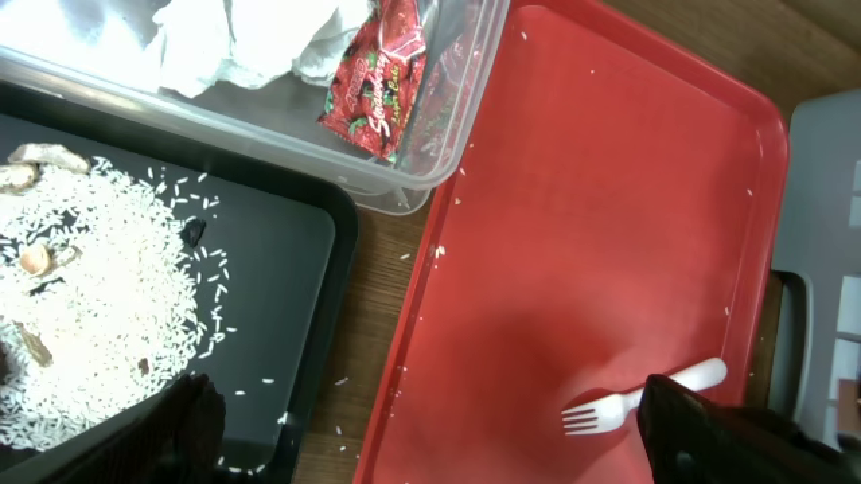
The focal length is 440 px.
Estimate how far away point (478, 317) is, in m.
0.302
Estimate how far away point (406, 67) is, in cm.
27.8
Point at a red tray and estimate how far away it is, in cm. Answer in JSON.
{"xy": [593, 287], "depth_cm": 33.2}
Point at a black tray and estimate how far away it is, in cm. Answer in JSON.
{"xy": [285, 226], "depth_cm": 26.7}
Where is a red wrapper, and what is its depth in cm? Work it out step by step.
Location: (381, 69)
Edges: (341, 63), (418, 87)
Span in the image = √((418 - 341)² + (87 - 63)²) = 81 px
Physical span ≈ 5.1 cm
Distance = focal length · physical span / span in the image = 440 · 5.1 / 81 = 27.7 cm
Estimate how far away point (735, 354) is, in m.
0.364
